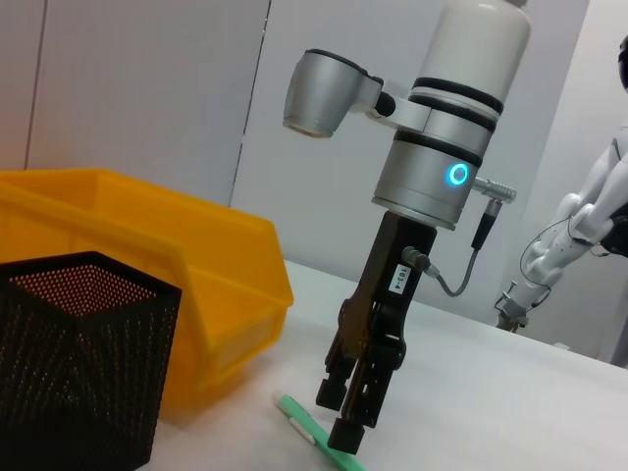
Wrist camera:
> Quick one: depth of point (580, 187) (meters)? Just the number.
2.392
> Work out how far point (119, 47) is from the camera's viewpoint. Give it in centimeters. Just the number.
56.7
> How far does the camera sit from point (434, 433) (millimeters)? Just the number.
472
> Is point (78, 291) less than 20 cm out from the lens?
No
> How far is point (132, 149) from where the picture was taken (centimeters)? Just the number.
63.4
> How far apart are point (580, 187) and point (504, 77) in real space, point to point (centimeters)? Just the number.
226.1
